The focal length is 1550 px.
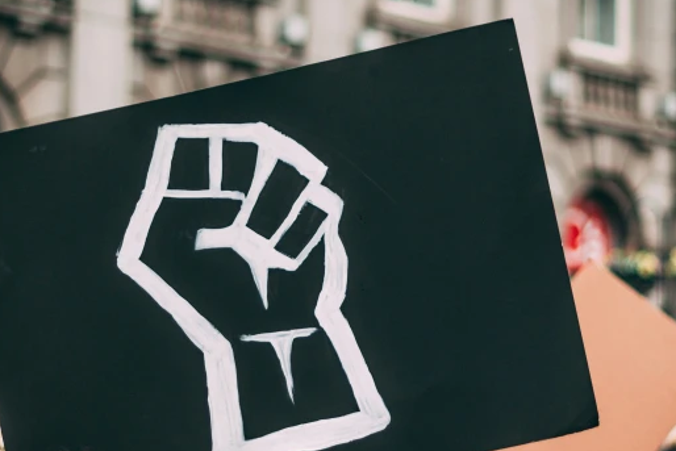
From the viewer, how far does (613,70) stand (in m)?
19.1

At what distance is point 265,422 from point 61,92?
1161 cm

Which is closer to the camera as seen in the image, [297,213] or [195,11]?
[297,213]

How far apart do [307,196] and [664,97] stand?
1726 cm

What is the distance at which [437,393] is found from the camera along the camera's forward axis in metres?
3.14

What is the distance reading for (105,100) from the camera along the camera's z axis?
47.9ft

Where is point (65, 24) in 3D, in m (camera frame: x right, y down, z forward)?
(-2.52, -1.86, 14.34)

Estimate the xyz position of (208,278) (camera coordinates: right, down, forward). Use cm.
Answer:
(-27, 11, 327)

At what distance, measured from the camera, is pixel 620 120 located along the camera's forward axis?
19146mm

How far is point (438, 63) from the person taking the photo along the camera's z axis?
3.22 m

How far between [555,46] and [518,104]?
1562cm

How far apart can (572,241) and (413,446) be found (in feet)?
39.0

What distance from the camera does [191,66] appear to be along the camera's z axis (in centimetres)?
1527

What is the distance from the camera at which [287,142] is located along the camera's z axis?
3.26 m

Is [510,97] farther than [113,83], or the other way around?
[113,83]

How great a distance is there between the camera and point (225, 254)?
3284mm

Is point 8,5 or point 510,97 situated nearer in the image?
point 510,97

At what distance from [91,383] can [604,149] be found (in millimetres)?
16286

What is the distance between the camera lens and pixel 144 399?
323 centimetres

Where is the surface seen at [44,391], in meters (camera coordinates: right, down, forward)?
(-0.62, 0.35, 3.25)

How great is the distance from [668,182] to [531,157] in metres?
17.3
